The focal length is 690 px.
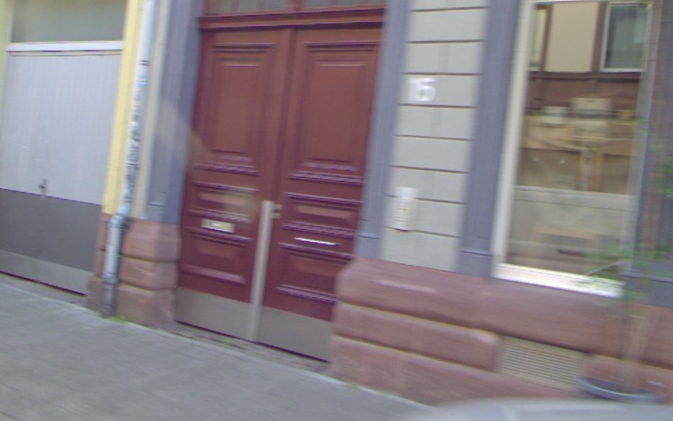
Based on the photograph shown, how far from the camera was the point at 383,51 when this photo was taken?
601 centimetres

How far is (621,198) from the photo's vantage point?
5.51 meters

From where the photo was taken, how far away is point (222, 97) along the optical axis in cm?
693

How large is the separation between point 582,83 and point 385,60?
500cm

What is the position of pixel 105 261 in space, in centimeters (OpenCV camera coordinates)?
(-243, 52, 715)

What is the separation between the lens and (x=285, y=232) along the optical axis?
6434 mm

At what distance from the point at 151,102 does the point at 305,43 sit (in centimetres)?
177

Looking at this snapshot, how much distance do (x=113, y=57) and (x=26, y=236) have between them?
2.44 m

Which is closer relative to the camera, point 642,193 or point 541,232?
point 642,193

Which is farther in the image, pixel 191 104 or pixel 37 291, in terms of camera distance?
pixel 37 291

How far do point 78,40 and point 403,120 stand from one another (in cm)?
453

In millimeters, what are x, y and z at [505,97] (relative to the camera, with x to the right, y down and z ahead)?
(1283, -827, 5241)

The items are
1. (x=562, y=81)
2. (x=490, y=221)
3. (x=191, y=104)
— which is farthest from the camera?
(x=562, y=81)

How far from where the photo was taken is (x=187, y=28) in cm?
693

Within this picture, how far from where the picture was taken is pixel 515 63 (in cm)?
526

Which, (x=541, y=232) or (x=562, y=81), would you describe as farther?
(x=562, y=81)

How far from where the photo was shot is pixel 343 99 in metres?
6.20

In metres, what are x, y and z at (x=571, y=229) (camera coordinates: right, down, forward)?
(1.82, 0.14, 5.37)

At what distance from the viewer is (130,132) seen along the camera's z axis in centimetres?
727

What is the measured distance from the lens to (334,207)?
6.19 meters

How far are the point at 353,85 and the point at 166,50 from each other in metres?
2.10

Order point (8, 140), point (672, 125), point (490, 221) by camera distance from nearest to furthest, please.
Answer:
point (672, 125)
point (490, 221)
point (8, 140)

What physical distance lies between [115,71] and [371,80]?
10.7ft
